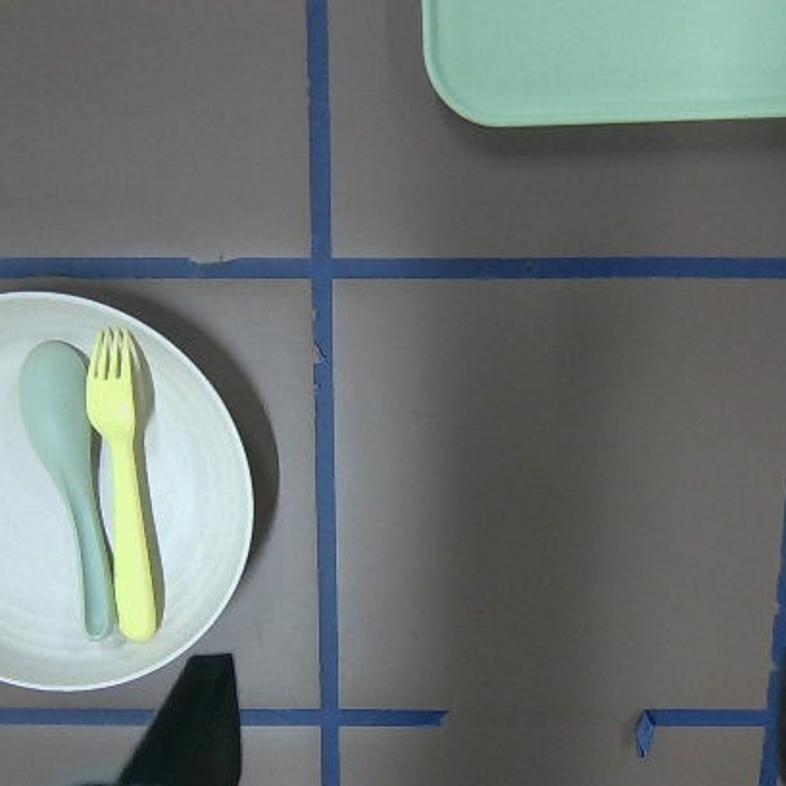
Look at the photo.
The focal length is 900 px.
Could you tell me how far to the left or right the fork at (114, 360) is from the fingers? 17.2 centimeters to the left
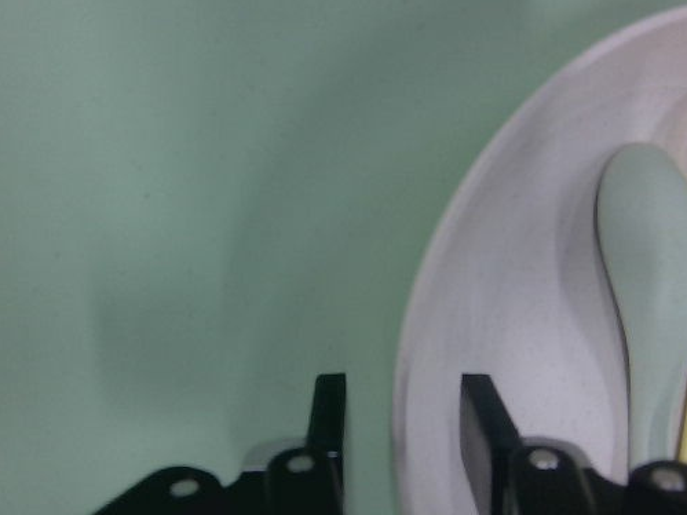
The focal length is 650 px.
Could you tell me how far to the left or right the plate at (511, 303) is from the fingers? 2.8 centimeters to the right
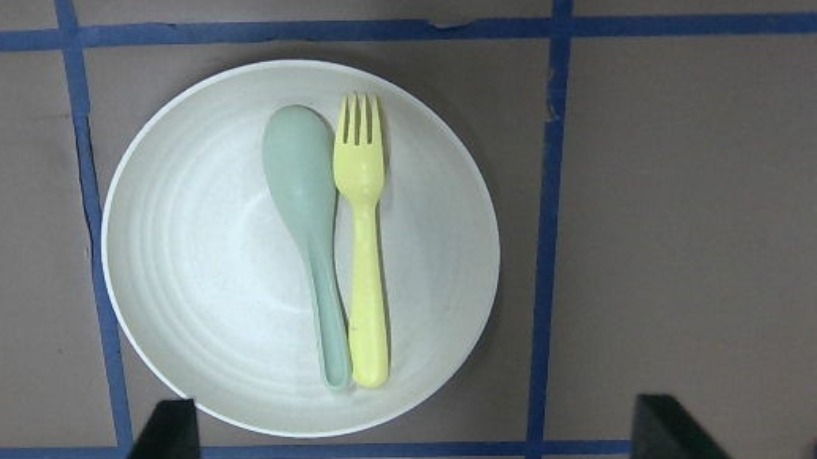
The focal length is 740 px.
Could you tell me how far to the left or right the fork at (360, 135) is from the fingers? 1.7 centimeters to the left
